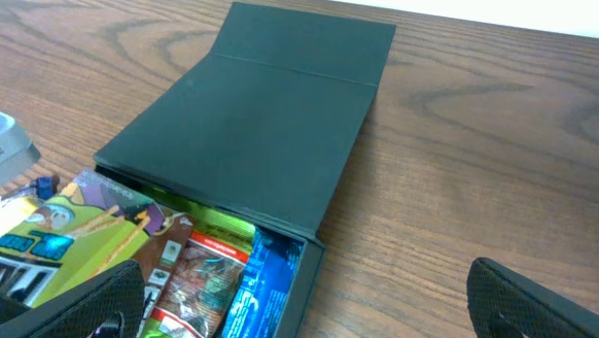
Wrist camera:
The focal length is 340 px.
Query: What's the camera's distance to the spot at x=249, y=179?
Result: The camera is separated from the spot at x=249, y=179 by 26.2 cm.
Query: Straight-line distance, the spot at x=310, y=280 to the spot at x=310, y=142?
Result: Measured point to point, the spot at x=310, y=280 and the spot at x=310, y=142 are 11.6 cm apart.
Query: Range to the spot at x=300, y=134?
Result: From the viewpoint of this photo, the spot at x=300, y=134 is 29.4 cm away.
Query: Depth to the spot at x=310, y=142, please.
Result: The distance from the camera to the spot at x=310, y=142 is 28.7 cm.
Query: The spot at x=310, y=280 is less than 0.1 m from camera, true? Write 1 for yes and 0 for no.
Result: 0
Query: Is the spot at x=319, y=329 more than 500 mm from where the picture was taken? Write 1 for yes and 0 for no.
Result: 0
